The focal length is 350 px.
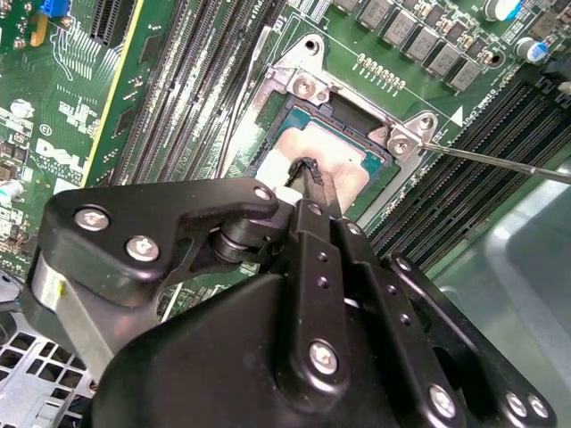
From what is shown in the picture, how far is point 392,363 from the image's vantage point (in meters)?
0.075

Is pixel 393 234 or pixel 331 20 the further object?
pixel 393 234

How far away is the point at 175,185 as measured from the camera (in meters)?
0.098

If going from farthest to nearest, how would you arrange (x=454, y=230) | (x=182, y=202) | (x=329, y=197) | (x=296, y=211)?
1. (x=454, y=230)
2. (x=329, y=197)
3. (x=296, y=211)
4. (x=182, y=202)

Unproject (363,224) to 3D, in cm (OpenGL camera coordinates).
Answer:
(3.8, -0.6, -17.2)

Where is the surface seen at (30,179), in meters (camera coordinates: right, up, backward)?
(-0.123, 0.015, -0.169)

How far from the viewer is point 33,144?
0.522ft

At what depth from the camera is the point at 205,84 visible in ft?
0.458

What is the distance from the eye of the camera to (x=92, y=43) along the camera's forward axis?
135mm

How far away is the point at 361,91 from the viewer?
140mm

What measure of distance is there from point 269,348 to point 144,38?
0.335ft

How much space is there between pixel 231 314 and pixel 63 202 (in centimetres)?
4.1

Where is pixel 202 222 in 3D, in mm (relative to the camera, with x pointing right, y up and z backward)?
(-23, -3, -97)

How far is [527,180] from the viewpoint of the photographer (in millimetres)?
157

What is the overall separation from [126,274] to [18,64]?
128 mm

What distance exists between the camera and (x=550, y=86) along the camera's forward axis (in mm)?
123

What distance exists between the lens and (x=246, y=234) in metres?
0.112

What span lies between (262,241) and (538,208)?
0.431ft

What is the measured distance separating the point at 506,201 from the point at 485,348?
9.1 centimetres

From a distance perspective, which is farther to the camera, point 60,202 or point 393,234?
point 393,234

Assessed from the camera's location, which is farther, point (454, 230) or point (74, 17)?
point (454, 230)

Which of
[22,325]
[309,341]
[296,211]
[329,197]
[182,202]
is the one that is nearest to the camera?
[309,341]

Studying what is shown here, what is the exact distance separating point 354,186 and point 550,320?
90mm
